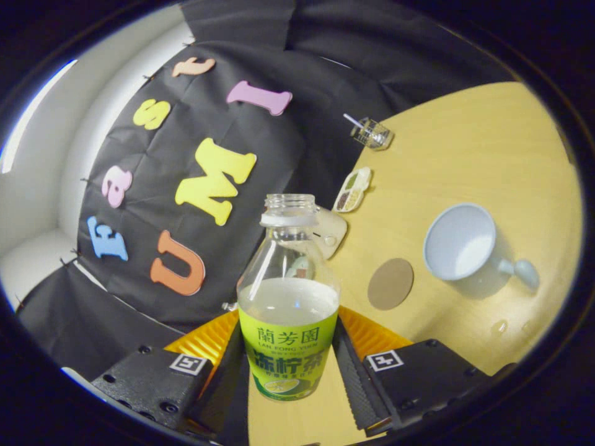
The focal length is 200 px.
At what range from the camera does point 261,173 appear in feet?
2.518

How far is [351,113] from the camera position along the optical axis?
72.6 cm

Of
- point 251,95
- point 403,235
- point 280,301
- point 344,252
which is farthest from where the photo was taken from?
point 251,95

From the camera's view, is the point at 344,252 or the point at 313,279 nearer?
the point at 313,279

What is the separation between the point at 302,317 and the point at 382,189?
496mm

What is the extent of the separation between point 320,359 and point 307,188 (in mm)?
727

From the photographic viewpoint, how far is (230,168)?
2.511ft

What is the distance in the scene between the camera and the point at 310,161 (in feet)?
2.506

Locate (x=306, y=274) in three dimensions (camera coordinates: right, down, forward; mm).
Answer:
(5, 31, 104)

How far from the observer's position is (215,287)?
82.8 cm

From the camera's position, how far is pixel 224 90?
0.693m

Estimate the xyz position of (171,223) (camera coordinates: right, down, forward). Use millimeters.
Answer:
(-578, 2, 793)

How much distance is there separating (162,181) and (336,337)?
97.6cm

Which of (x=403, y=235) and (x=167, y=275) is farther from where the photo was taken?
(x=167, y=275)

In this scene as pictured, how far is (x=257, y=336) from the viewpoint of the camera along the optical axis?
94 mm

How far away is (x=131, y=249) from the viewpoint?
79.0 centimetres

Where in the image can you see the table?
[481,155]

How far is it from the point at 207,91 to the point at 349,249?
1009mm
